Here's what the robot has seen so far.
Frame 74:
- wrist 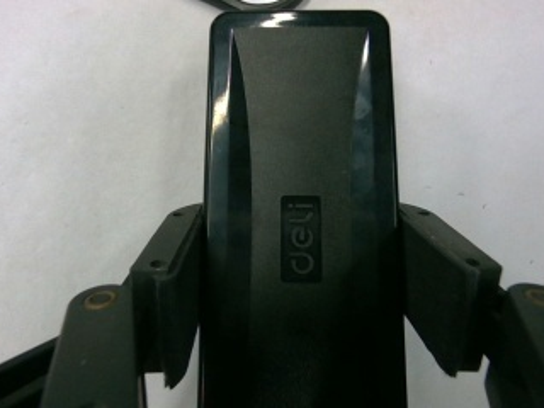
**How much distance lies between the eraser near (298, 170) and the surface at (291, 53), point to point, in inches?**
1.2

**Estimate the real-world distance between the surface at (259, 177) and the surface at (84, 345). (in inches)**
2.0

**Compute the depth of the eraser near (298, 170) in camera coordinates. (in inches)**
3.4

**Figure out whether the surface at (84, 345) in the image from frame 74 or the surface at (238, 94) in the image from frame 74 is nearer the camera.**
surface at (84, 345) in the image from frame 74

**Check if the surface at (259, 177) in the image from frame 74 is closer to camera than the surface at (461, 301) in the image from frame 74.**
No

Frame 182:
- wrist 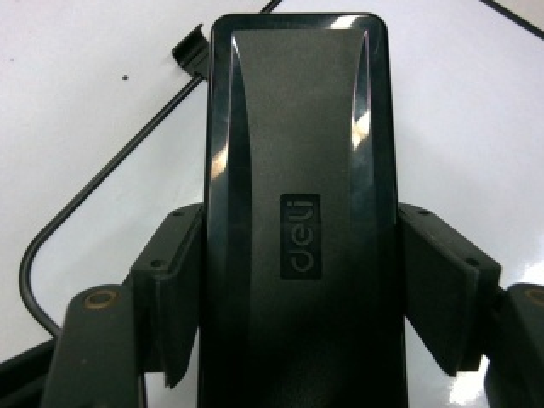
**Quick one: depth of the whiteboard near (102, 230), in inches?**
5.1

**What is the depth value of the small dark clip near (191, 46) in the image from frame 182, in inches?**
5.9

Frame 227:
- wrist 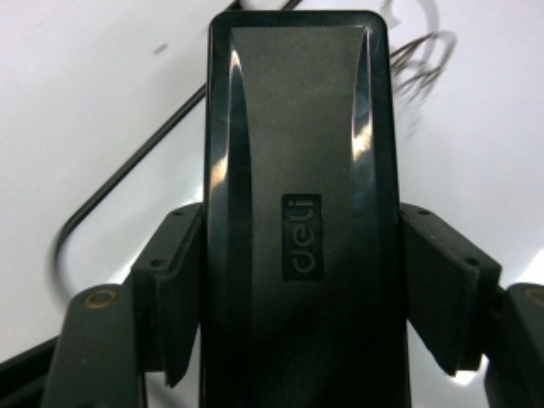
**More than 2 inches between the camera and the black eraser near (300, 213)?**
Yes

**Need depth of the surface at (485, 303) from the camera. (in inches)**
2.5

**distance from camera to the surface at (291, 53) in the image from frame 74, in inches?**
3.6

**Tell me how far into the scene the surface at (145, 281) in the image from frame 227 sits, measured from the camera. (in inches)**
2.5

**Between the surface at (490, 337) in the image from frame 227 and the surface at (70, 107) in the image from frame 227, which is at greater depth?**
surface at (70, 107) in the image from frame 227

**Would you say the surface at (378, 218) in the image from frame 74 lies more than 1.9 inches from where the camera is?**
Yes

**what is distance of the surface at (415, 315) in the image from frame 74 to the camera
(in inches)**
3.1

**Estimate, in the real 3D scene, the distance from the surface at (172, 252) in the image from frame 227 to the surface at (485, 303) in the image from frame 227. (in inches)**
2.2

